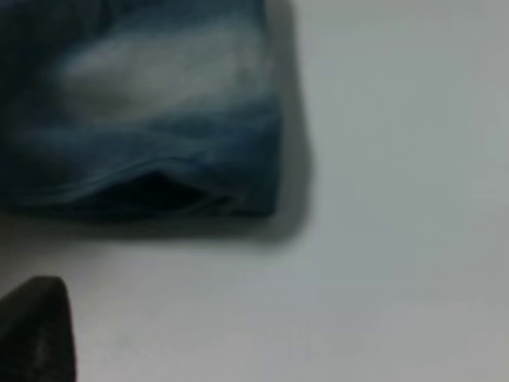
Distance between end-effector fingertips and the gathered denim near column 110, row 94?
about 40.7 cm

